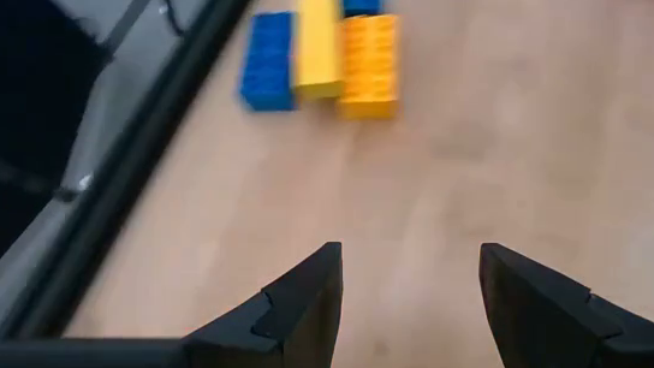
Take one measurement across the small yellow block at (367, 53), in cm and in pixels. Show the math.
True size: about 6.5 cm
Endpoints: (367, 17), (367, 118)
Size in pixels = 118 - 17 = 101 px
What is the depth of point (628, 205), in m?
0.211
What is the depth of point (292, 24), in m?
0.247
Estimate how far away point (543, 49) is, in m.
0.250
